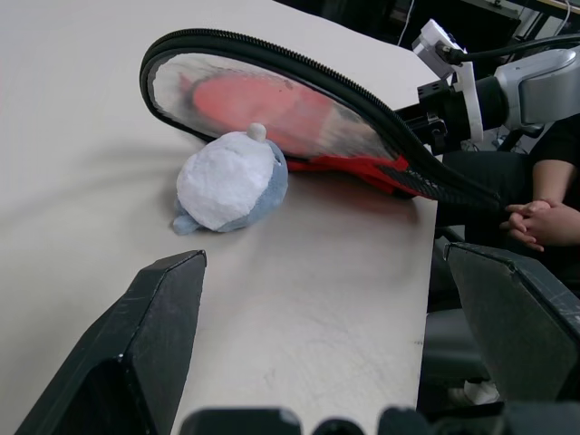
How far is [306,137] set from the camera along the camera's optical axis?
234 mm

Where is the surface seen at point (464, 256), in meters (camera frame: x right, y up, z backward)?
(0.047, -0.010, -0.097)

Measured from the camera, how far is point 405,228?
0.975ft

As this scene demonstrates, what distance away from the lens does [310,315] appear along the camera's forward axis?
22.3cm

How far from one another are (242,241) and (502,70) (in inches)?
9.58

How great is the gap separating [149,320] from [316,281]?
182 millimetres

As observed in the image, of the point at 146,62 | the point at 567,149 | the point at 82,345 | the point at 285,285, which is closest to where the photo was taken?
the point at 82,345

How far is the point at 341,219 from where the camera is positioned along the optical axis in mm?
283

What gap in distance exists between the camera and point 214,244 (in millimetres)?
240

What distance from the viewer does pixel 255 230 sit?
256 mm

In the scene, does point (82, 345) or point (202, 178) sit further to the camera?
point (202, 178)

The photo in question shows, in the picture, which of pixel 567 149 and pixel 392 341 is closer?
pixel 392 341

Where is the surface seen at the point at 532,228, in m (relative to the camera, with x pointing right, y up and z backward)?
(0.549, -0.021, -0.807)

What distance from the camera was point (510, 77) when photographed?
0.27m

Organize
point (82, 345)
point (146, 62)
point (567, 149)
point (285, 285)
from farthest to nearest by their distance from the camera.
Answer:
point (567, 149) → point (285, 285) → point (146, 62) → point (82, 345)

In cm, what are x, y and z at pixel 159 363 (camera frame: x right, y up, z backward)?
(-2.6, -2.8, -6.9)

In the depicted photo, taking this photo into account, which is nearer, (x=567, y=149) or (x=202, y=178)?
(x=202, y=178)

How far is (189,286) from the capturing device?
0.298ft

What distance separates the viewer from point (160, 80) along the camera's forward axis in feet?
0.62

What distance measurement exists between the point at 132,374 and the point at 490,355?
0.08 metres

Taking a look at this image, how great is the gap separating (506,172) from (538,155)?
98 millimetres

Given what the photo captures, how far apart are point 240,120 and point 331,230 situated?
10.6 cm

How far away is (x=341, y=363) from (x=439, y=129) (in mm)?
198
